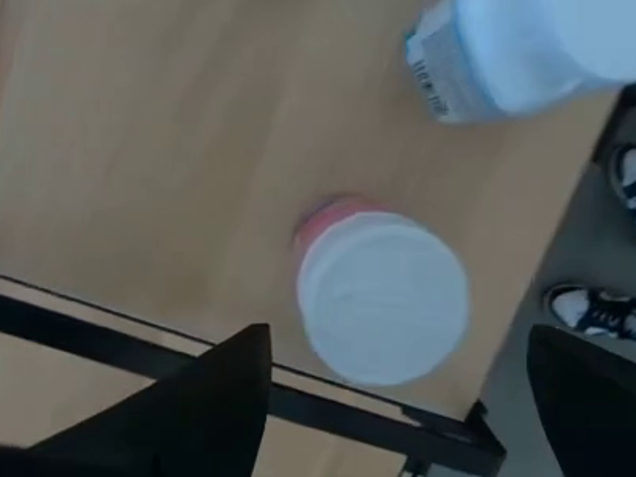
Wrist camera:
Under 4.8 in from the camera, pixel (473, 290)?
No
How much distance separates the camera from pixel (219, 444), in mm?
The depth is 76 mm.
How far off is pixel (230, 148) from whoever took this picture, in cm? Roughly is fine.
It's about 18 cm away.
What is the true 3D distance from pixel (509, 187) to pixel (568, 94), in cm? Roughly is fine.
approx 8 cm
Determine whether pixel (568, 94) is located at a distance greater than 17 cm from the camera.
No
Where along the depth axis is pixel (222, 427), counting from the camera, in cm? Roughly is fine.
The depth is 8 cm.
